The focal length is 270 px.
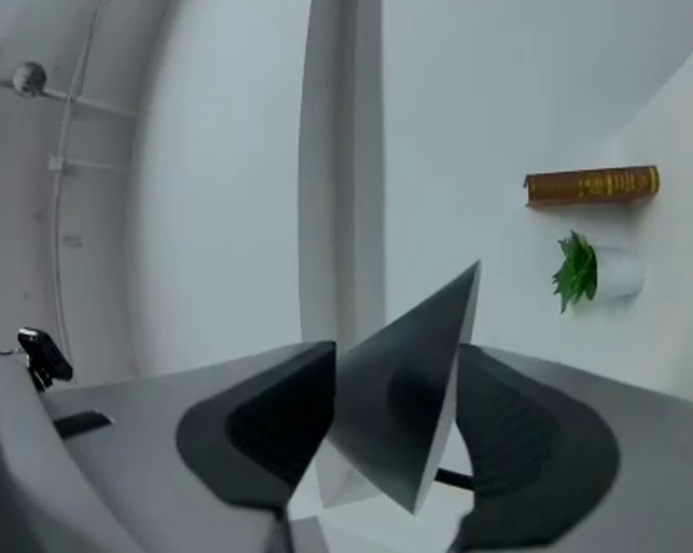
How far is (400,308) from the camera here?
724 millimetres

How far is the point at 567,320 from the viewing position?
494mm

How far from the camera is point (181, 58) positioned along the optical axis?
1019 millimetres

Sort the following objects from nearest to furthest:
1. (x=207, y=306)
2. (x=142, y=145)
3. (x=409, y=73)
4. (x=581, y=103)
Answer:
(x=581, y=103) < (x=409, y=73) < (x=207, y=306) < (x=142, y=145)

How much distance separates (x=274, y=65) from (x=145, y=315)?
138.8 centimetres

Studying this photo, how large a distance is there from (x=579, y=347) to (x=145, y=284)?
175.1 cm

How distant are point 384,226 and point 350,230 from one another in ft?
0.364

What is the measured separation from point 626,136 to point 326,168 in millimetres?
764

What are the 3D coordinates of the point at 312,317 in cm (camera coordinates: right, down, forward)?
(-9.0, 10.7, 73.4)

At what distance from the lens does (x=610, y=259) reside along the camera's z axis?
0.359m

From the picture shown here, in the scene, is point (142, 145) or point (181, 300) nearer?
point (181, 300)

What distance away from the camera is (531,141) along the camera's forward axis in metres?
0.466

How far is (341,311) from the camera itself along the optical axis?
832mm

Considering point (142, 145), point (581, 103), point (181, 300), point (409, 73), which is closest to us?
point (581, 103)

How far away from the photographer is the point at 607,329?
1.459 feet

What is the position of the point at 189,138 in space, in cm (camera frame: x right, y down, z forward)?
(-65.6, -52.0, 95.3)

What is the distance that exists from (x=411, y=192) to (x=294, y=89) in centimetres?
42.6

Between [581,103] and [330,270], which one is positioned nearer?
[581,103]

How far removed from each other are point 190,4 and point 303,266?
1746 millimetres

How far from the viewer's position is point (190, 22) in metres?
0.990

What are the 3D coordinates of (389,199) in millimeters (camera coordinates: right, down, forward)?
(113, -201, 692)

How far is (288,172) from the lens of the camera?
65.8 cm

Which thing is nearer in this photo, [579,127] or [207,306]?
[579,127]
